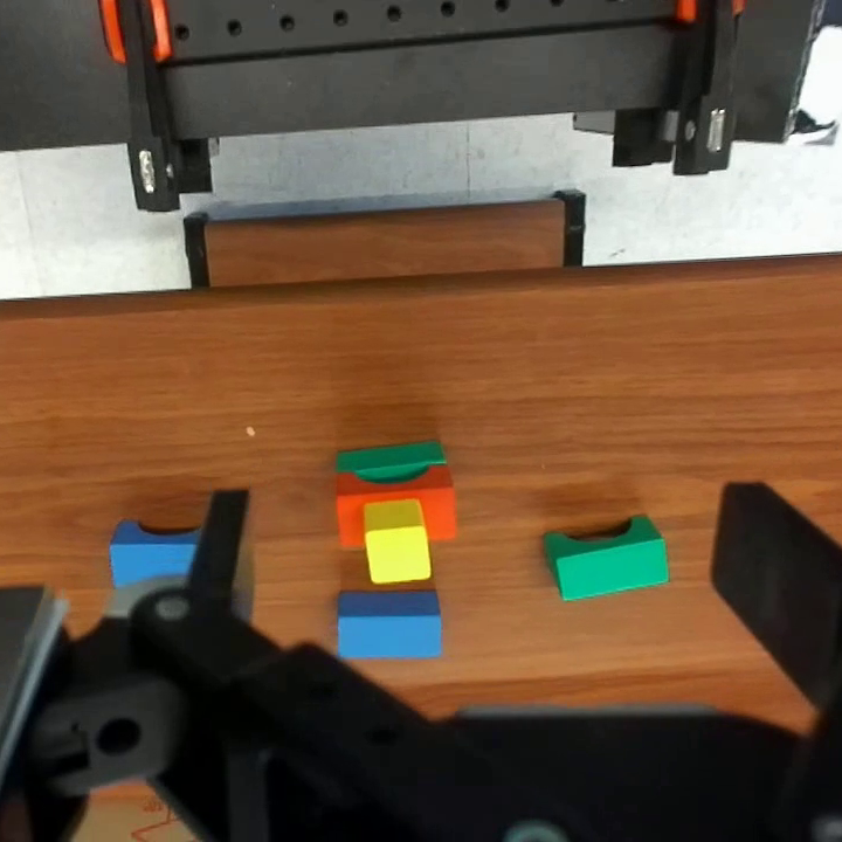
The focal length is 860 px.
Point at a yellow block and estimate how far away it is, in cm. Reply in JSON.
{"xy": [399, 543], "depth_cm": 40.7}
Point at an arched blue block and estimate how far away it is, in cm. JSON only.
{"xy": [150, 553], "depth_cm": 48.1}
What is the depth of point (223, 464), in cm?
49.1
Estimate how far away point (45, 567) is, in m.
0.52
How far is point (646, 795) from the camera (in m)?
0.08
